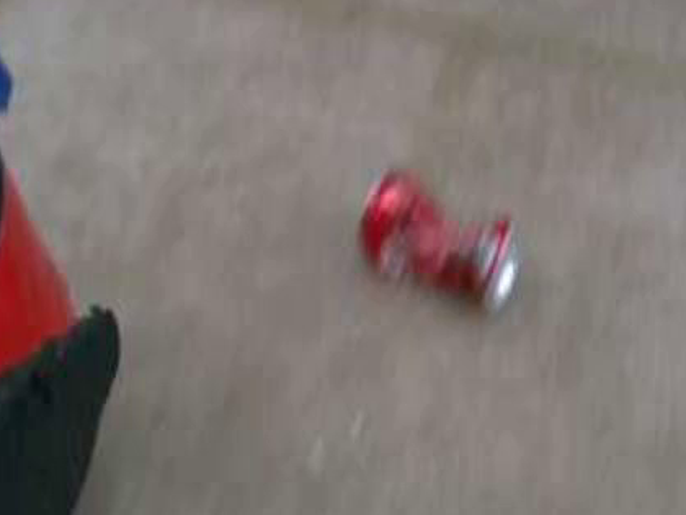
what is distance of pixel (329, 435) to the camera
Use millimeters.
554 mm
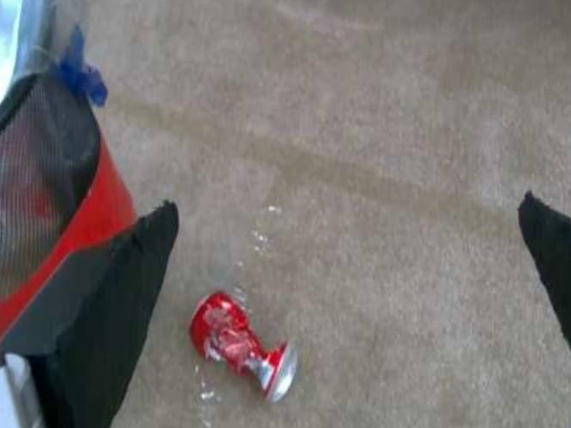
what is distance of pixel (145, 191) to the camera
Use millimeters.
635 mm
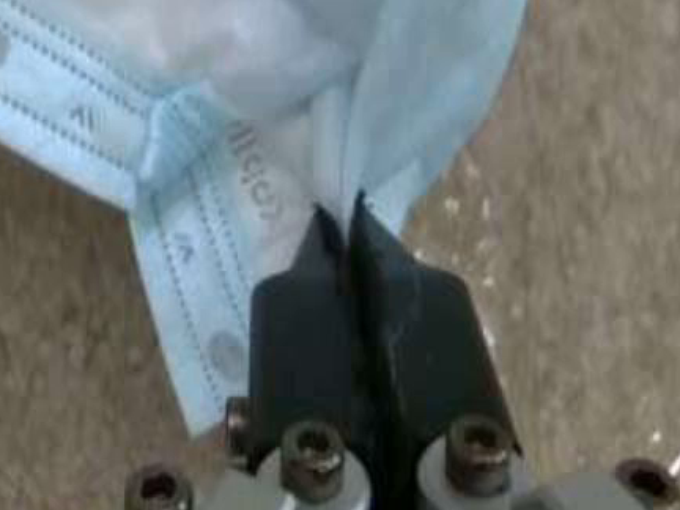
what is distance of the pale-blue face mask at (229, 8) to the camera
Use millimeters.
129 mm
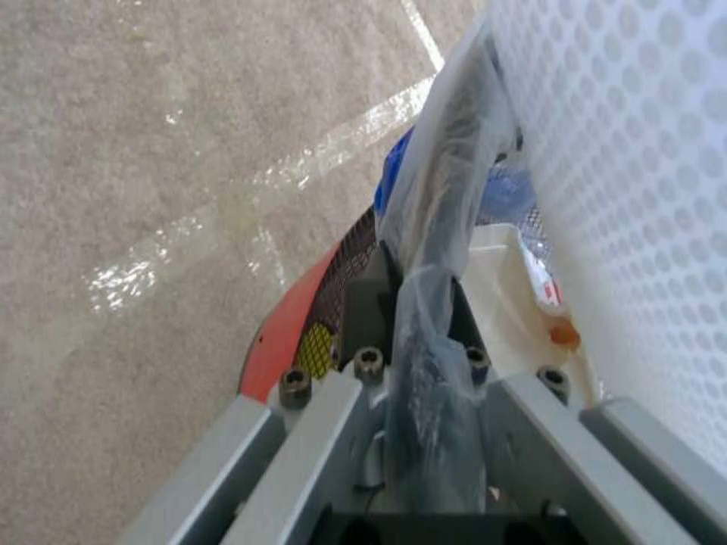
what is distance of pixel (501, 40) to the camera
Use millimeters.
118 mm
